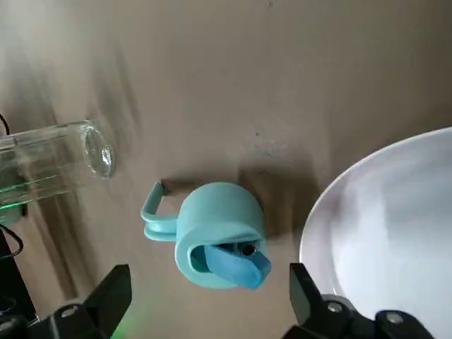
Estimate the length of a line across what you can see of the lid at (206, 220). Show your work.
True size ≈ 7.1 cm
Endpoints: (206, 183), (206, 287)
Apparent size = 287 − 183 = 104 px
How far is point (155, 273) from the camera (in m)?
0.369
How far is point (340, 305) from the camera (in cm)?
9.6
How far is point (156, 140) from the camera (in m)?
0.276
